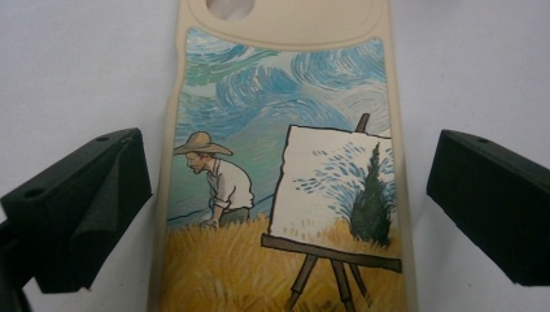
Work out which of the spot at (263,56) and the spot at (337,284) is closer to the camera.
The spot at (337,284)
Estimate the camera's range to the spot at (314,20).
About 10.9 cm
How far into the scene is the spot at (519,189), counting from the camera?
About 6.3 cm
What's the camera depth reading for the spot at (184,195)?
About 8.6 cm
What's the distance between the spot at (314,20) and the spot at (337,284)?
About 9.4 cm
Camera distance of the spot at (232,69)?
About 9.9 cm
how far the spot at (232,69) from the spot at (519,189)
About 8.7 cm
